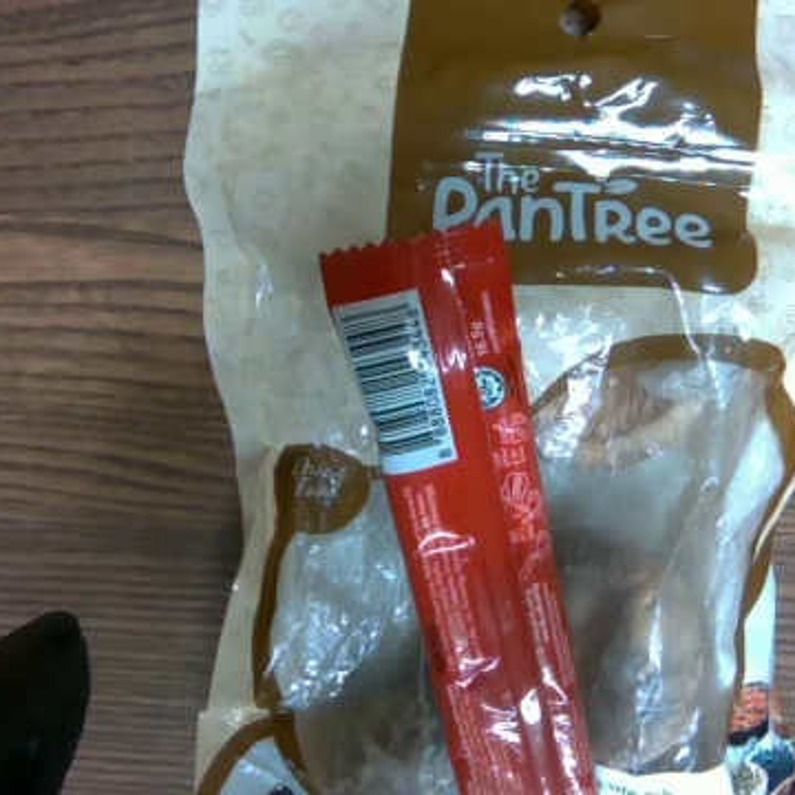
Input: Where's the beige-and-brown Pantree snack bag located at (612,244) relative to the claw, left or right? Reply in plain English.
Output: To bring the tool in line with the beige-and-brown Pantree snack bag located at (612,244), nudge it right.
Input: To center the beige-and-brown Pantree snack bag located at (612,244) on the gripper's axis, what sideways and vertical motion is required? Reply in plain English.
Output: The alignment correction needed for the beige-and-brown Pantree snack bag located at (612,244) in the tool frame is 0.034 meters to the right and 0.039 meters up.
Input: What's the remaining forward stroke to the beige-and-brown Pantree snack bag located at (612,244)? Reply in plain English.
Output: Moving straight along its axis, the tool tip reaches the level of the beige-and-brown Pantree snack bag located at (612,244) after 0.062 meters.
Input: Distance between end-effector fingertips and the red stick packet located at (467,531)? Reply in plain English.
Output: The straight-line distance between the gripper tips and the red stick packet located at (467,531) is 0.043 meters.
